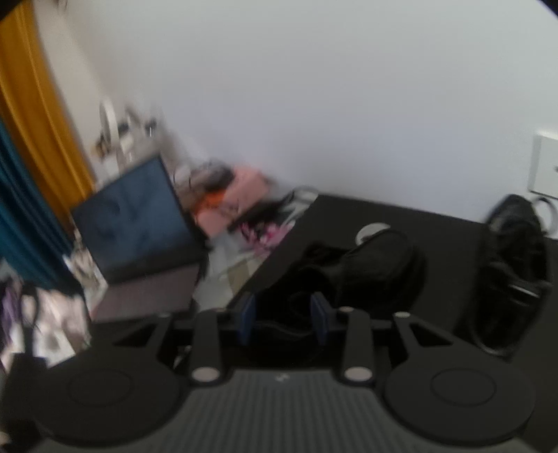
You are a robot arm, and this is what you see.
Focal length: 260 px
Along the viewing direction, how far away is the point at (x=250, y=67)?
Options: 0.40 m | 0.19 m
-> 0.40 m
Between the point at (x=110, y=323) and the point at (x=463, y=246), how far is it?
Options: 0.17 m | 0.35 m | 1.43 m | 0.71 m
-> 0.71 m
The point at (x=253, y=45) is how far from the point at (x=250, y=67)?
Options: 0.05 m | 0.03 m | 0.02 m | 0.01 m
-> 0.05 m
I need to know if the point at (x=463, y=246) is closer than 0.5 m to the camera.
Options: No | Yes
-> Yes
